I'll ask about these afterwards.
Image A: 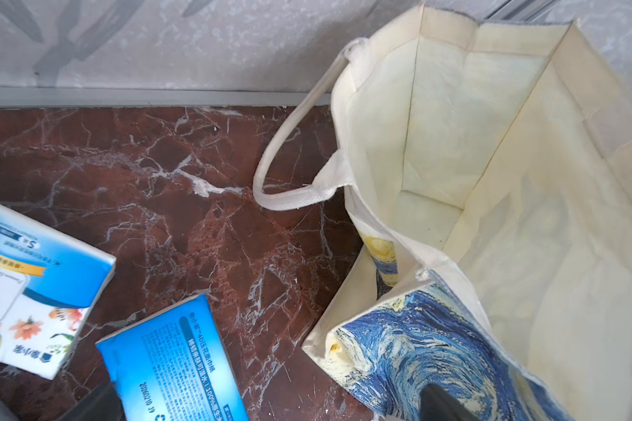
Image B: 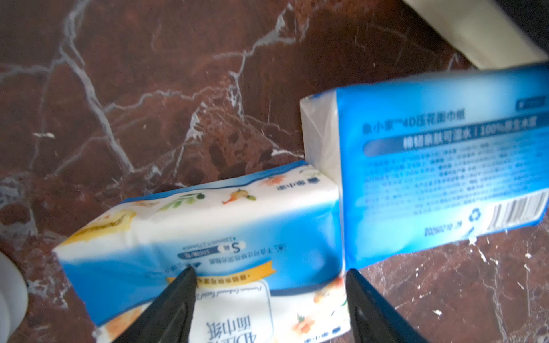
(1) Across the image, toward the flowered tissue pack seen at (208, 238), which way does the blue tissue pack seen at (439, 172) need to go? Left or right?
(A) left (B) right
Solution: A
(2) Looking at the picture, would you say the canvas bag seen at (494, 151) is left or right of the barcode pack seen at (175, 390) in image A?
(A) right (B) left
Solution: A
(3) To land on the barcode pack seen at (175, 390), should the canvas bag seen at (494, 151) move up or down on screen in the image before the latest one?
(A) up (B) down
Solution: B
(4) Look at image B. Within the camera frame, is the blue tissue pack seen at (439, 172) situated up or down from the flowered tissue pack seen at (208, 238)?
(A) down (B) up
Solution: B
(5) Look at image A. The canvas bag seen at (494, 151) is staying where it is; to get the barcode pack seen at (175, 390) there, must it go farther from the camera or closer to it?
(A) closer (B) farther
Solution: B
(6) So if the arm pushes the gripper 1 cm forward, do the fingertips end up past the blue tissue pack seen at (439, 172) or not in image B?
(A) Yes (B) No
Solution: B
